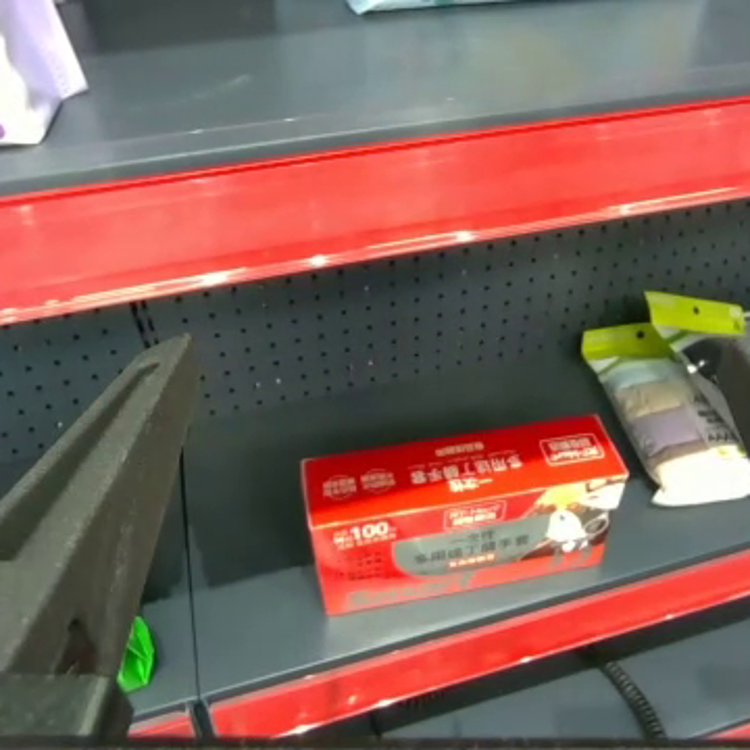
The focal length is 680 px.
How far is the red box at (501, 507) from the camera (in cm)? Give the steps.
Actual size ≈ 23.2 cm
Opposite edges: (311, 538), (621, 489)
Size in the image = √((621 - 311)² + (538 - 489)²) = 314 px
Depth = focal length × actual size / size in the image = 680 × 23.2 / 314 = 50.2 cm
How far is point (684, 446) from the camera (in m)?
0.635
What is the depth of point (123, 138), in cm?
24.3
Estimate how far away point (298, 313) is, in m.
0.686
